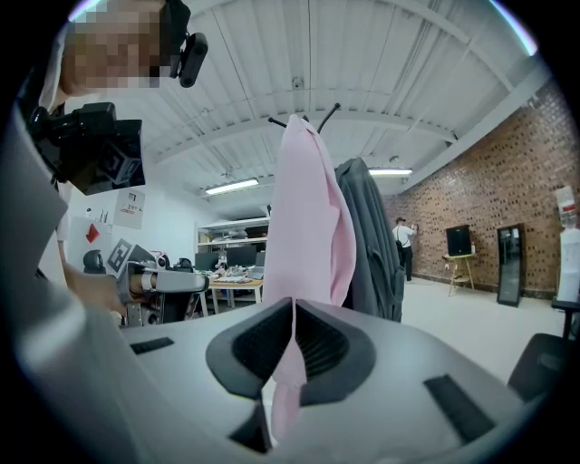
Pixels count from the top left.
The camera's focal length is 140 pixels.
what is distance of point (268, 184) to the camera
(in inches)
Looks like 121.8 inches.
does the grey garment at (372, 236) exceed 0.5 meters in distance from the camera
no
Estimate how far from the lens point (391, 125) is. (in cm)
That's 139.7 centimeters.
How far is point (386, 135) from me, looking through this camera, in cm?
176.7 centimeters or so.
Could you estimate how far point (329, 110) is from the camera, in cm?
The camera is 142.4 centimeters from point (329, 110).
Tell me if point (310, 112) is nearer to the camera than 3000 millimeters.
yes
